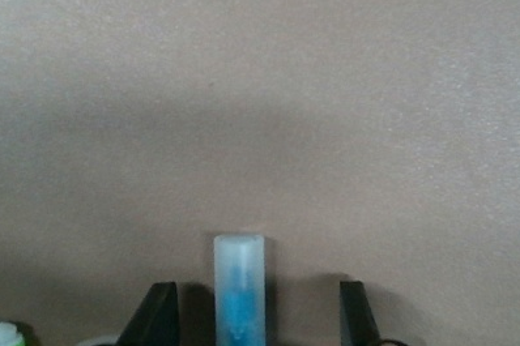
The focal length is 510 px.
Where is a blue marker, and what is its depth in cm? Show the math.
Position in the image: (239, 342)
Endpoints: (216, 334), (265, 333)
Size in the image = √((265 - 216)² + (334 - 333)²) = 49 px
Real size ≈ 1.5 cm
Distance = focal length · real size / size in the image = 510 · 1.5 / 49 = 15.6 cm
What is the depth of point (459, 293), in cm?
15.3
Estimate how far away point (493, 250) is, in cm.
15.3
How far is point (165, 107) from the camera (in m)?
0.160
